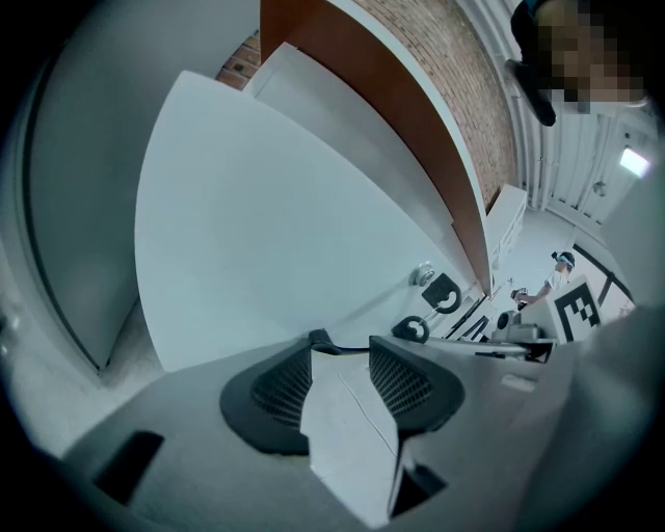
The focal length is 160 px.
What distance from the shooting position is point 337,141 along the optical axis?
0.12 meters

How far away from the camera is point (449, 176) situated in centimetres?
14.2

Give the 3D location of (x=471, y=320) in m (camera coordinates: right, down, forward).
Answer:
(1.209, 0.517, 1.113)

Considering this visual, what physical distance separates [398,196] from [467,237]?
215mm

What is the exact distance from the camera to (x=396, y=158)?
147 millimetres

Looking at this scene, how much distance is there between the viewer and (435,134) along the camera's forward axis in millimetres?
98

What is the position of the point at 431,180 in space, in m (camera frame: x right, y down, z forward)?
(0.128, -0.112, 0.179)

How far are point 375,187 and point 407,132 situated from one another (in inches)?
2.59

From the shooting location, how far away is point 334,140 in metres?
0.12

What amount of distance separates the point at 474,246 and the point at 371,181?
0.967 feet

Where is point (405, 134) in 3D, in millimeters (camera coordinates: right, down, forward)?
(70, -130, 125)

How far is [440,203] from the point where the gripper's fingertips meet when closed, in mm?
230

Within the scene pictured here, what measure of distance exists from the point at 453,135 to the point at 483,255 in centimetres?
30.5

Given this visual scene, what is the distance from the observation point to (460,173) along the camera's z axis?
0.12m

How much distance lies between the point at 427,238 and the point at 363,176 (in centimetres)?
16.0

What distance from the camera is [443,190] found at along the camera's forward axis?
18.3 cm

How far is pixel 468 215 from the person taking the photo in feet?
0.62

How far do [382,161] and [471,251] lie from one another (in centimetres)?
34.8

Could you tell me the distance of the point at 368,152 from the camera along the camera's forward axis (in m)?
0.13
